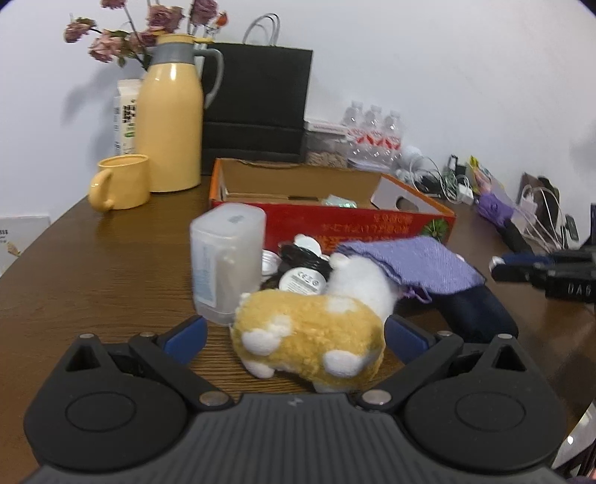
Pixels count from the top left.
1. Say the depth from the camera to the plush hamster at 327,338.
about 15.2 centimeters
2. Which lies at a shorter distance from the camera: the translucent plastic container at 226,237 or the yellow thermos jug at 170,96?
the translucent plastic container
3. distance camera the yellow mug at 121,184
about 37.5 centimeters
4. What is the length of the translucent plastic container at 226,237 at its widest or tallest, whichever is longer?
about 10.0 centimeters
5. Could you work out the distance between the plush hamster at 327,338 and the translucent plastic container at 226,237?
about 9.5 centimeters
